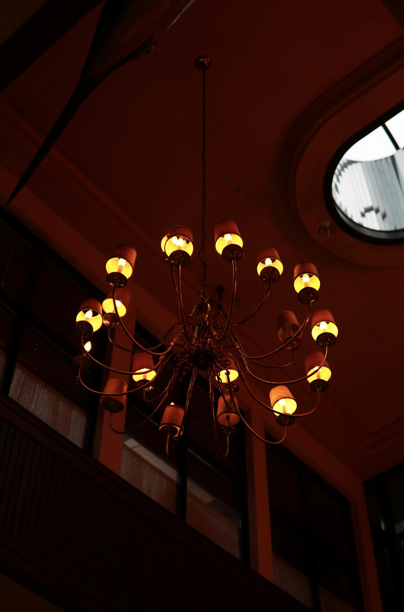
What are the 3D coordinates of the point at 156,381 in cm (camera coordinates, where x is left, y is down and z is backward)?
(46, 77, -669)

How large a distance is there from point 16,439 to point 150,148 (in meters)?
3.04

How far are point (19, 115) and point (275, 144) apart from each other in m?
2.36

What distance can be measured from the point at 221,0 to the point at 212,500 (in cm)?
458

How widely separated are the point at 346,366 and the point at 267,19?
4.15 m

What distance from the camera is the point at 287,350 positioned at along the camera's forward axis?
306 inches

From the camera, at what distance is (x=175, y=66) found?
18.8 feet

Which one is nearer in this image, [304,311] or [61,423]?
[61,423]

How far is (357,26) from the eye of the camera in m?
5.59

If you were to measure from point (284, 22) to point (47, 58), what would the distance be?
2.02 m

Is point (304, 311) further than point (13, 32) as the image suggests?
Yes

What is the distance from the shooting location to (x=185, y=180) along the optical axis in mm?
6426

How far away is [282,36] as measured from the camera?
18.4 feet

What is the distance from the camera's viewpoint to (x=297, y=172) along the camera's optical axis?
6.22 meters

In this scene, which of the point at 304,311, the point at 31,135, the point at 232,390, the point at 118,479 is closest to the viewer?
the point at 232,390

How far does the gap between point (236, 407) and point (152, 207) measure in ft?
9.79

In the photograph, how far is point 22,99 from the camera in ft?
19.3

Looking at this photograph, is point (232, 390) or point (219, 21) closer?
point (232, 390)

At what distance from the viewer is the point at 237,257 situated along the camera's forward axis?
4.12 meters

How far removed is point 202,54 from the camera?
5688 mm

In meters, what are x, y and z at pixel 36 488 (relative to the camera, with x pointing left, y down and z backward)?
(1.12, 1.24, -4.48)

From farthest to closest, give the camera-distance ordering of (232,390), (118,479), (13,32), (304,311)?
(304,311) > (118,479) > (232,390) > (13,32)

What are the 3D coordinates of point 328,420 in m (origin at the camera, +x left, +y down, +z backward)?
(-1.61, 1.45, -8.35)
